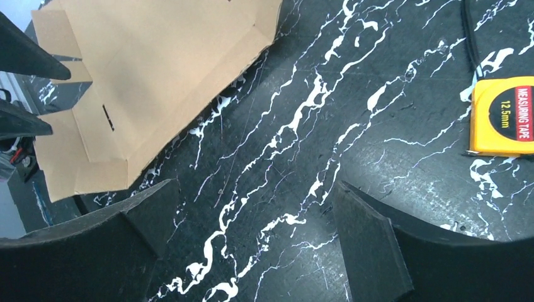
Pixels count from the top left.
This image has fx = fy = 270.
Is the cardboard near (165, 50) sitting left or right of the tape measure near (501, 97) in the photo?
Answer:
left
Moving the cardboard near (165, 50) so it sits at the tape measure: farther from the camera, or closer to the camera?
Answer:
closer
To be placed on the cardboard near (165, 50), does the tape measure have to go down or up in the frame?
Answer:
up
